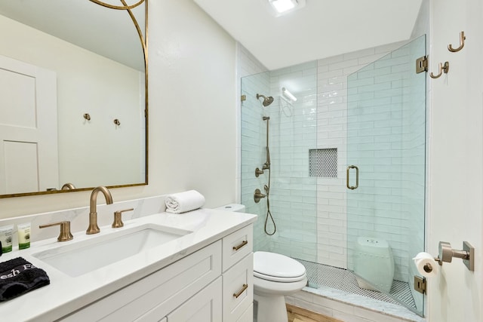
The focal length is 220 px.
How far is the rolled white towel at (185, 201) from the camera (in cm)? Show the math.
Edges: (165, 206), (204, 197)
Real size ≈ 26.9 cm
Size in pixels = √((204 - 165)² + (206 - 197)²) = 40 px
Depth = focal length × real size / size in pixels = 220 × 26.9 / 40 = 147.9 cm
